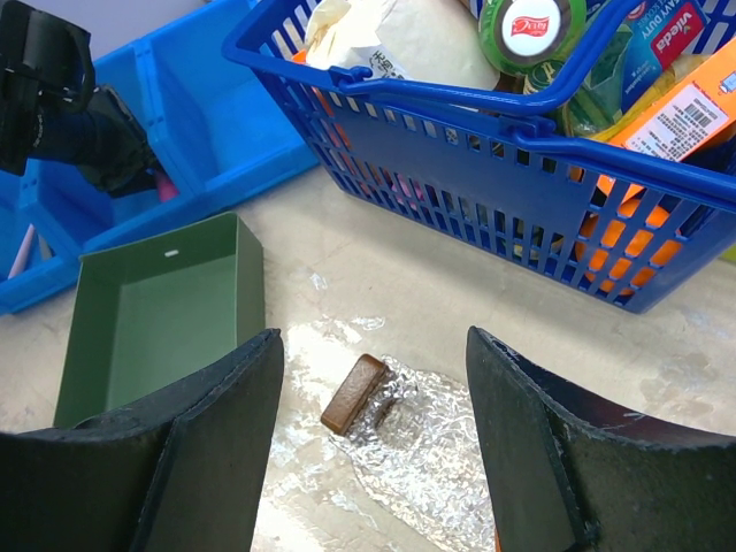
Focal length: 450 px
| the handle @ (460, 94) depth (from camera) | 23.6 centimeters |
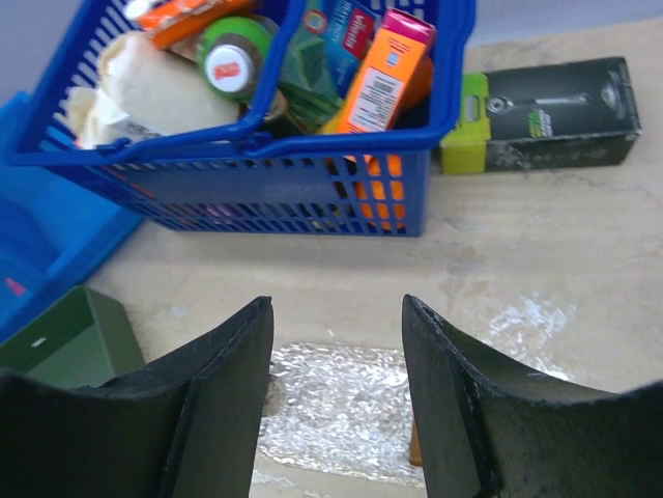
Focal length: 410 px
| pixel (515, 64) depth (from camera) | 49.9 centimeters |
